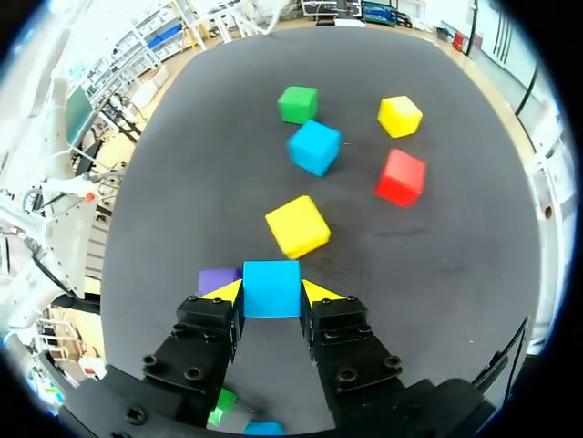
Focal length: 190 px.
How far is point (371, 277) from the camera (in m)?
0.127
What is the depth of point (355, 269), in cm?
13.2
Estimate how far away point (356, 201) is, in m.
0.148
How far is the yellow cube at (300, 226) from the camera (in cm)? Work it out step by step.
Actual size ≈ 3.2 cm
Opposite edges: (276, 239), (321, 215)
Apparent size = √((321 − 276)² + (239 − 215)²) = 51 px
Distance from the camera = focal length × actual size / apparent size = 190 × 3.2 / 51 = 11.9 cm
